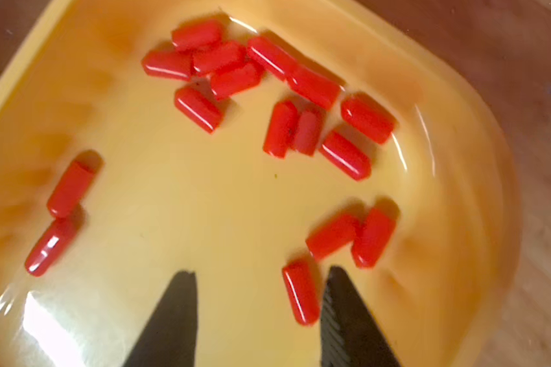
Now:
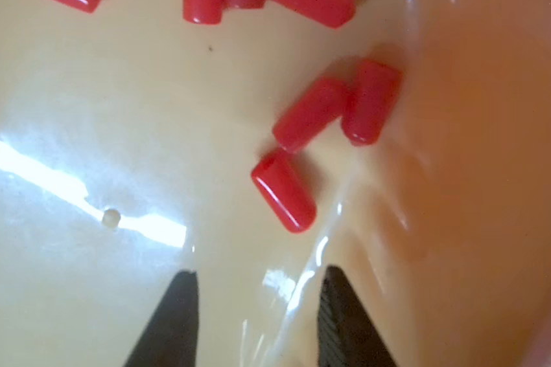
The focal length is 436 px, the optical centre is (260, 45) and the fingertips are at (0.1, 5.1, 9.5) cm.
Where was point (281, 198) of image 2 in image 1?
[298, 295]
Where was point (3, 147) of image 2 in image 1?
[124, 208]
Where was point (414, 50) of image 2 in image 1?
[403, 207]
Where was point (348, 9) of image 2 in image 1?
[366, 169]
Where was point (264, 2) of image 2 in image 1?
[314, 152]
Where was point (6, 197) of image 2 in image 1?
[113, 244]
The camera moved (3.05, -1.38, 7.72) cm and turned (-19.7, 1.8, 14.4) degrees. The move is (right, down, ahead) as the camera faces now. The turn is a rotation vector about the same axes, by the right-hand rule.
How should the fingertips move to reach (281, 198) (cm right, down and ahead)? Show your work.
In image 1: (298, 295)
Lens distortion: small, but non-square pixels can throw off triangulation
Estimated depth ≈ 13.2 cm
Right of the camera ≈ 0.6 cm
Down from the camera ≈ 4.3 cm
From the fingertips = (right, down, depth) − fingertips = (0.6, 4.3, 13.2) − (0.1, 5.1, 9.5) = (0.5, -0.8, 3.7) cm
Is that point where the fingertips would close? no
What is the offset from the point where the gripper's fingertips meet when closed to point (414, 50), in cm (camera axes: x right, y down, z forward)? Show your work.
In image 1: (403, 207)
Lens distortion: small, but non-square pixels can throw off triangulation
Estimated depth ≈ 12.6 cm
Right of the camera = (x − centre x) × depth / focal length = (414 − 260) × 12.6 / 436 = 4.5 cm
Down from the camera = (y − centre y) × depth / focal length = (50 − 45) × 12.6 / 436 = 0.1 cm
From the fingertips = (right, down, depth) − fingertips = (4.5, 0.1, 12.6) − (0.1, 5.1, 9.5) = (4.4, -5.0, 3.1) cm
Is that point where the fingertips would close? no
